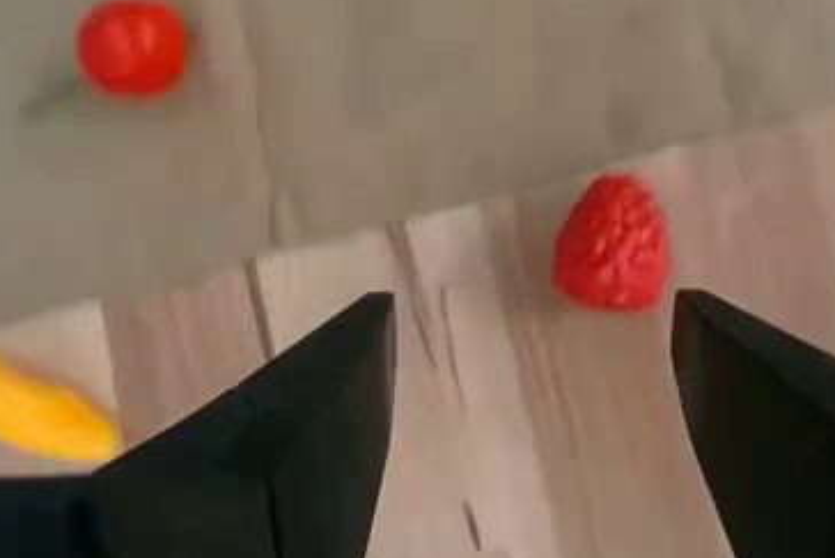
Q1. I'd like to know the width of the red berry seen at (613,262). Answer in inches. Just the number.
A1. 0.8

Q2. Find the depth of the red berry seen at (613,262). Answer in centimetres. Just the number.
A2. 14.5

